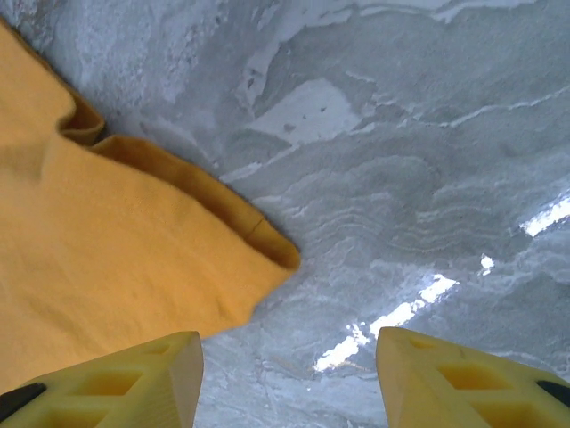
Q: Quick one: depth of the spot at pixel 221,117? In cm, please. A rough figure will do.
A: 13
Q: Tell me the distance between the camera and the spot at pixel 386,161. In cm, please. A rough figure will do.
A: 11
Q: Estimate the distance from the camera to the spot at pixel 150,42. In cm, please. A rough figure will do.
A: 13
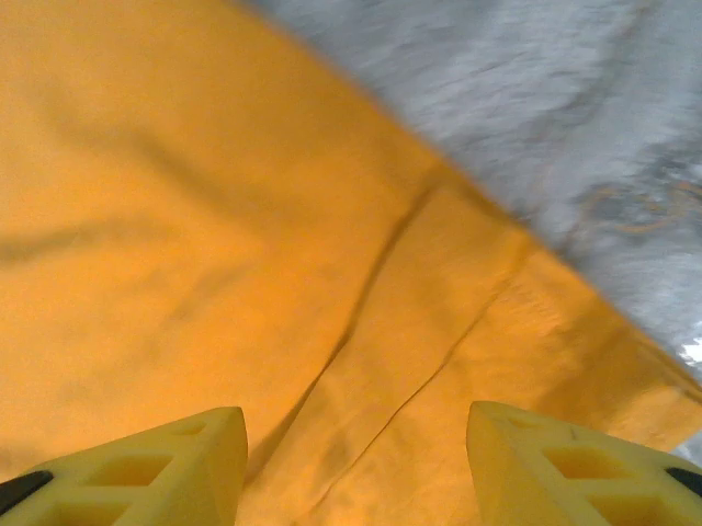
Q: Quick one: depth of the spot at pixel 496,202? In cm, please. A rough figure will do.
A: 14
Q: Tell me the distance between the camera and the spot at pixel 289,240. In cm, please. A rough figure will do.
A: 17
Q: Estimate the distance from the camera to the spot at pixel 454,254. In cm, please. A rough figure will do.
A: 15
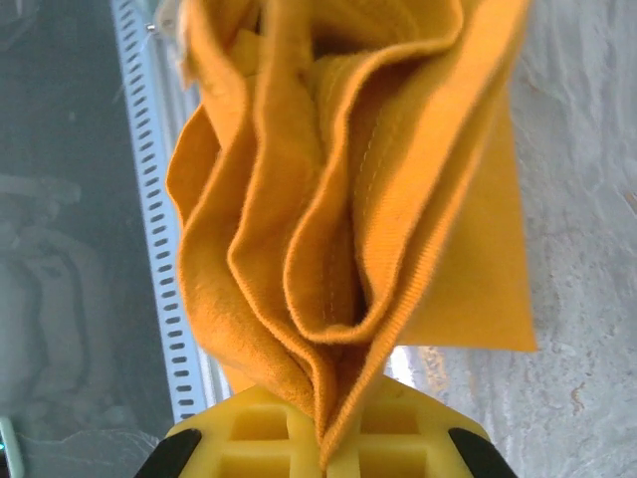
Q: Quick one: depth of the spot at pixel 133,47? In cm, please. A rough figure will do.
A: 35
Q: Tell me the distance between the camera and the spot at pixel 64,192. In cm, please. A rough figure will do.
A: 40
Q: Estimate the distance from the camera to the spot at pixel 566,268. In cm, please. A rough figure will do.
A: 18
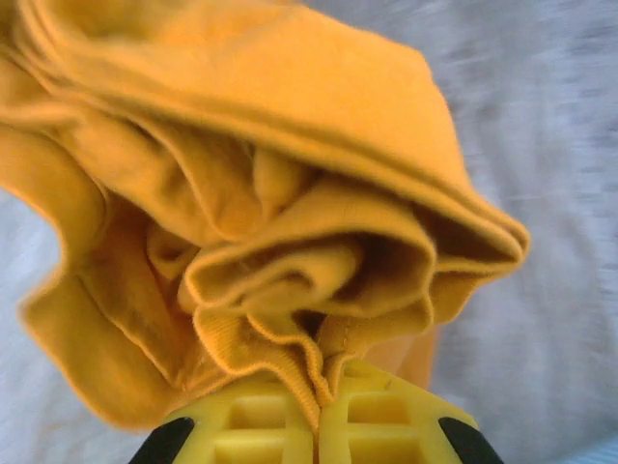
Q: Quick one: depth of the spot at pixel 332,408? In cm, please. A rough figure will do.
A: 7
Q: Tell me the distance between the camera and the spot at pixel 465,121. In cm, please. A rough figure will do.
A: 37
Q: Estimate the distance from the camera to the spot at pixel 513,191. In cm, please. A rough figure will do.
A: 38
